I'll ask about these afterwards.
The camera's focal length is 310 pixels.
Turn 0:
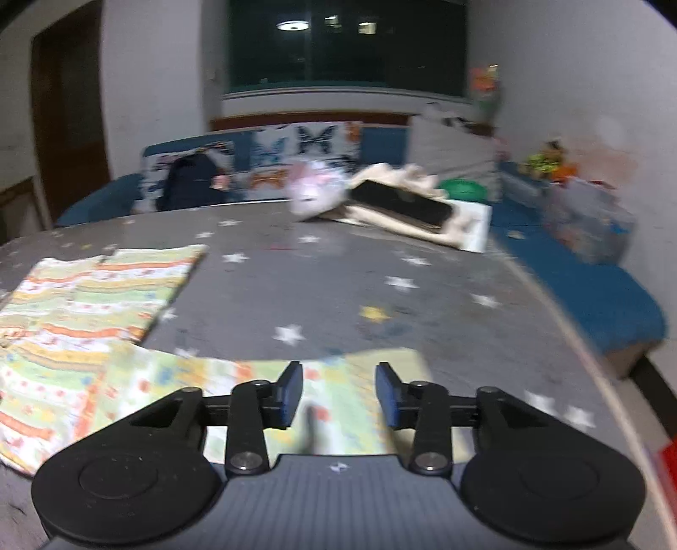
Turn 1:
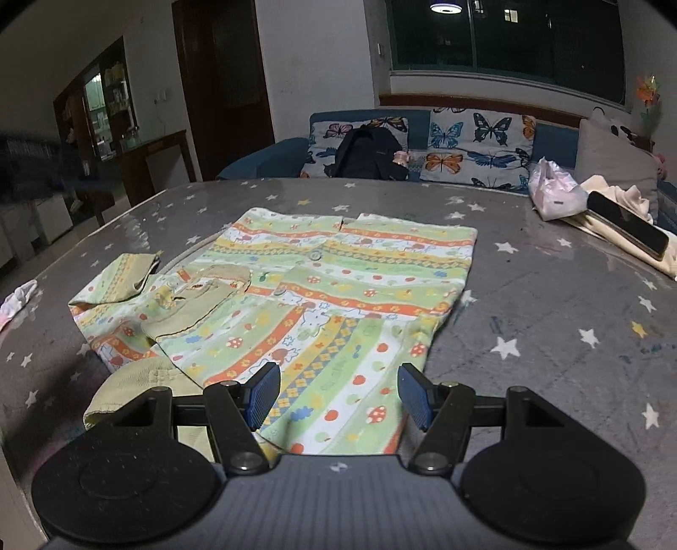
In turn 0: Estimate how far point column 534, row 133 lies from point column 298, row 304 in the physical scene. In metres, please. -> 2.01 meters.
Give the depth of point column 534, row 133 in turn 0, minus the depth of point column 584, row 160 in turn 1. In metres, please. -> 0.30 meters.
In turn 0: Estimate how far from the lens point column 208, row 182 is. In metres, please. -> 1.31 meters.
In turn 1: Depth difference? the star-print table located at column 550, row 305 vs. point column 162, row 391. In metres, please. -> 0.17 meters.
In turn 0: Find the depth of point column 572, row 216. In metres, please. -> 1.04 meters.
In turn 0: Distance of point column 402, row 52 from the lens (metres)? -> 2.04 meters.
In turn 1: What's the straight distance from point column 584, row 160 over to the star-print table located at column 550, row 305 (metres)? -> 1.65 meters.
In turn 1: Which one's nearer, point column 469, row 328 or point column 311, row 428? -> Point column 311, row 428.
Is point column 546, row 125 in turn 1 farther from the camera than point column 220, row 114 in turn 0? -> No.
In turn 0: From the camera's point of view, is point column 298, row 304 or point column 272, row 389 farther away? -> Point column 298, row 304.
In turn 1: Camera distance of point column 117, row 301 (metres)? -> 0.32 meters.
